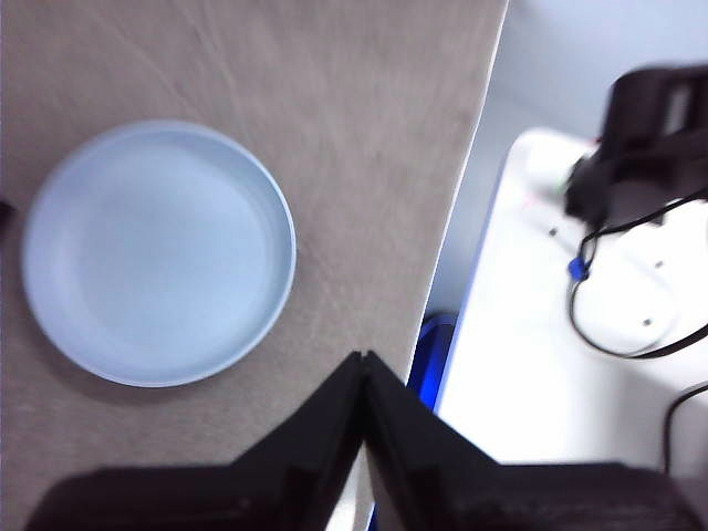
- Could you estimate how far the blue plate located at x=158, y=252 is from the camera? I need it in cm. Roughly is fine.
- Approximately 40 cm
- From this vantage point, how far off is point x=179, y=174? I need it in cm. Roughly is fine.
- Approximately 42 cm
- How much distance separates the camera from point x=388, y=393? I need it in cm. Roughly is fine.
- Approximately 10 cm
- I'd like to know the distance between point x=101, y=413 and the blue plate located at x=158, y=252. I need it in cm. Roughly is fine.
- Approximately 13 cm
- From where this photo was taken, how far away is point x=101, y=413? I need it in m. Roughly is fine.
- Approximately 0.38 m
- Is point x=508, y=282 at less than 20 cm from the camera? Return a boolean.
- False
